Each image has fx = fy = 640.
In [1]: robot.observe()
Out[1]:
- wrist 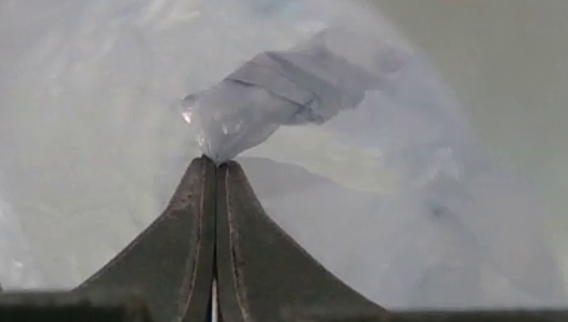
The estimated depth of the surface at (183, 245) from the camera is 3.7 in.
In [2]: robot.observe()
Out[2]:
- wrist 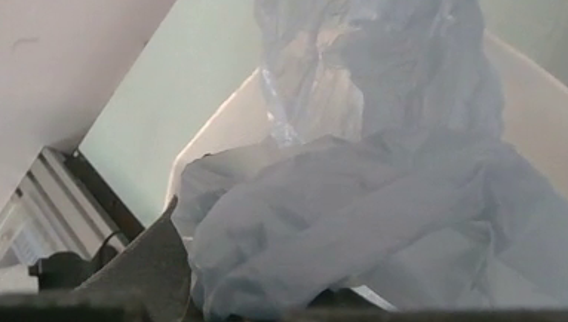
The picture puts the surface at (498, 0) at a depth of 23.0 in.
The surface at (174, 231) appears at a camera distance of 3.9 in.
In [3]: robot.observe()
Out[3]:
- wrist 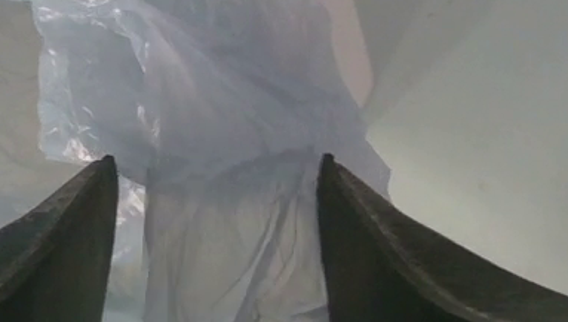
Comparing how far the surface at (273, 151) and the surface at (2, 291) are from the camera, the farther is the surface at (273, 151).
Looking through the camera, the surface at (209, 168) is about 6.6 in away.
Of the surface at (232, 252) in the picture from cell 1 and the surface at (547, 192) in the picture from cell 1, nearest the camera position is the surface at (232, 252) in the picture from cell 1.
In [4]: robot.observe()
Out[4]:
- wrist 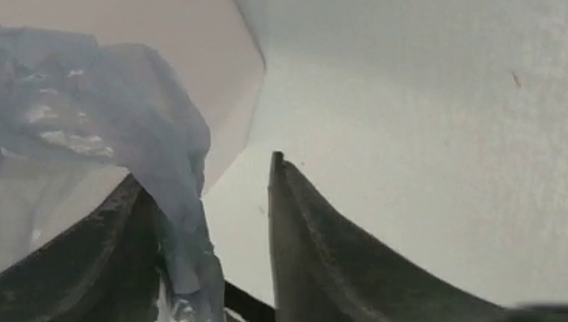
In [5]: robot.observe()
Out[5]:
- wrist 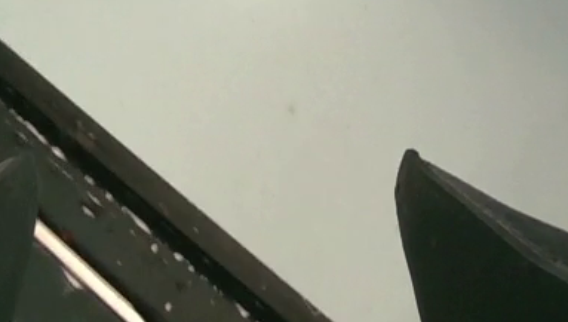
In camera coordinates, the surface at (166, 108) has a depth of 16.5 in.
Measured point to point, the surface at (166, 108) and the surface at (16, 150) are 4.6 in apart.
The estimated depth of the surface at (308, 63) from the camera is 15.6 in.
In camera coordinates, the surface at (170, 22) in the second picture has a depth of 32.1 in.
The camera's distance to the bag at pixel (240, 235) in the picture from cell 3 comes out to 6.7 in.
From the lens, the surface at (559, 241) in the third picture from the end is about 16.3 in away.
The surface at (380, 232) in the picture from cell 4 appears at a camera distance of 11.7 in.
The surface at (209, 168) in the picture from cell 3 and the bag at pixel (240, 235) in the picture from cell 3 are 0.8 in apart.
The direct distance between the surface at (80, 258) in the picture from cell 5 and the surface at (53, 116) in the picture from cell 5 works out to 4.0 in.
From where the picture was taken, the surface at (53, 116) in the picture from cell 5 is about 17.2 in away.
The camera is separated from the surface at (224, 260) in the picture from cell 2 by 3.5 in.
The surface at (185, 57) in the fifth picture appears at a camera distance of 16.3 in.
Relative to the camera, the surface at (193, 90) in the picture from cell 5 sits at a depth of 16.3 in.
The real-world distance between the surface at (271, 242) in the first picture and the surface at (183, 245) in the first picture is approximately 0.5 in.
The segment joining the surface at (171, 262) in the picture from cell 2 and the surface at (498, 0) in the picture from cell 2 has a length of 22.0 in.
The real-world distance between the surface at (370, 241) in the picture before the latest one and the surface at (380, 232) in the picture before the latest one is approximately 7.9 in.
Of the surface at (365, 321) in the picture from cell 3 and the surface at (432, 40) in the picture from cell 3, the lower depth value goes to the surface at (365, 321) in the picture from cell 3.
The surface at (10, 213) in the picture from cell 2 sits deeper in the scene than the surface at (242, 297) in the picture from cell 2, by 31.4 in.
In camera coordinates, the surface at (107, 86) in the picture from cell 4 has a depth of 5.8 in.
